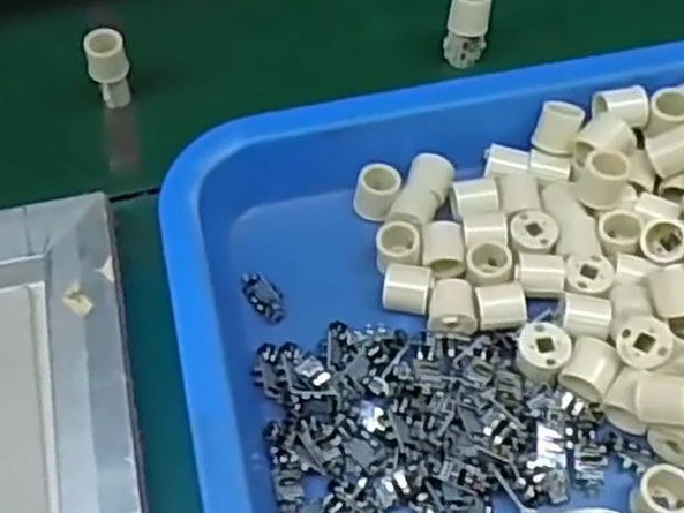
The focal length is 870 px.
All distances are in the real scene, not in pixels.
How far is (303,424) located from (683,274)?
16.0cm

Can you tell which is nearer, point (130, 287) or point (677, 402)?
point (677, 402)

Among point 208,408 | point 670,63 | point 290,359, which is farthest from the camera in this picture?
point 670,63

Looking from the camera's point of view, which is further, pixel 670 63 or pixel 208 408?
pixel 670 63

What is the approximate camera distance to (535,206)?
1.292 ft

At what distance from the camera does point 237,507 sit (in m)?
0.30

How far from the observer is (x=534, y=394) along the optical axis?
34.9 cm

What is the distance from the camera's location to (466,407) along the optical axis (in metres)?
0.35

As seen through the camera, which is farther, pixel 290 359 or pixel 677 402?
pixel 290 359

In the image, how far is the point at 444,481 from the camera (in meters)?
0.33

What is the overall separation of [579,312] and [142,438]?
184mm

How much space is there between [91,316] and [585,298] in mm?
203

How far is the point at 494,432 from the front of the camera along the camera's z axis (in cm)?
34.1

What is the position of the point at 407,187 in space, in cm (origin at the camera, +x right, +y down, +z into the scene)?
(2.9, -3.1, 39.9)

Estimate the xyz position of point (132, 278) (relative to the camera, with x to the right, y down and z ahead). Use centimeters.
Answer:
(-9.7, 1.0, 39.5)

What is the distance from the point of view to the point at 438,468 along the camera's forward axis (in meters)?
0.33

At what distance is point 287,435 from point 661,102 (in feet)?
0.74

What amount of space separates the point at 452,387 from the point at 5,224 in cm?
20.3

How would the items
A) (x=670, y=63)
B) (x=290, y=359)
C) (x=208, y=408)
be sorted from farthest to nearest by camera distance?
1. (x=670, y=63)
2. (x=290, y=359)
3. (x=208, y=408)

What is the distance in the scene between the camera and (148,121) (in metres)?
0.45

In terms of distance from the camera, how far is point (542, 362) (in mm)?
350

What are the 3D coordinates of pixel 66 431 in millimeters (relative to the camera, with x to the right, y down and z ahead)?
(-106, 68, 329)

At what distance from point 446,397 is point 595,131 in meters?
0.14
